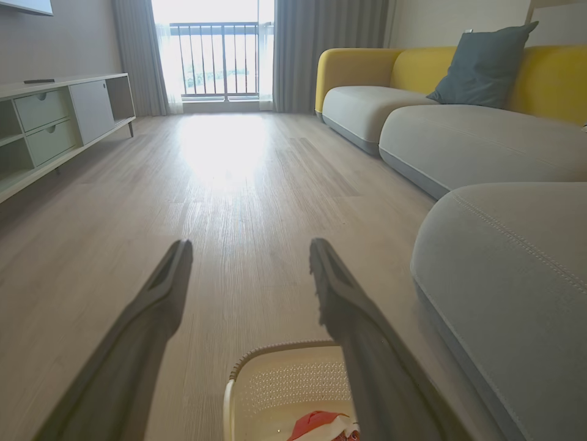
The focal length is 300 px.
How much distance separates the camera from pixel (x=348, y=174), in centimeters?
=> 167.1
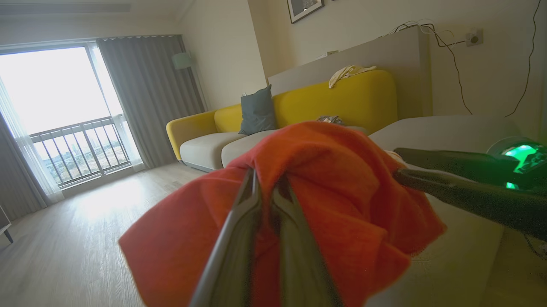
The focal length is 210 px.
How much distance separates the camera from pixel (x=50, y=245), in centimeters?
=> 143.7
